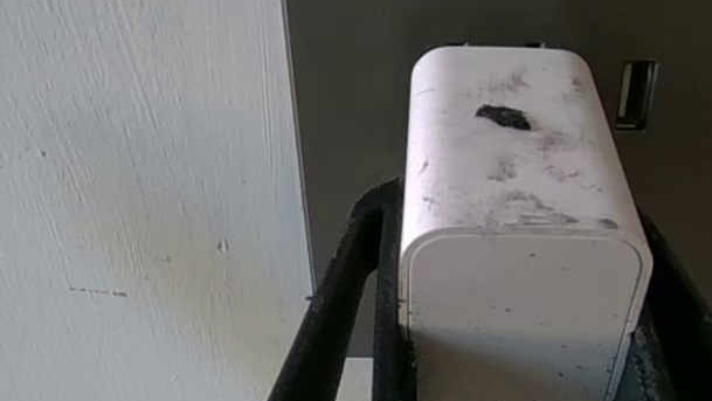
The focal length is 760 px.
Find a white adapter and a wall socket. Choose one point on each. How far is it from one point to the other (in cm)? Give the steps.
White adapter: at (526, 262), depth ≈ 9.2 cm
Wall socket: at (677, 1), depth ≈ 13.8 cm
Offset in the image plane ≈ 5.7 cm
Depth offset = 13.8 - 9.2 = 4.6 cm
Straight-line distance = √(offset in the image plane² + depth offset²) = √(5.7² + 4.6²) = 7.3 cm
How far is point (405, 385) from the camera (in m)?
0.094
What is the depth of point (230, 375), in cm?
18.9
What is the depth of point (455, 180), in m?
0.098
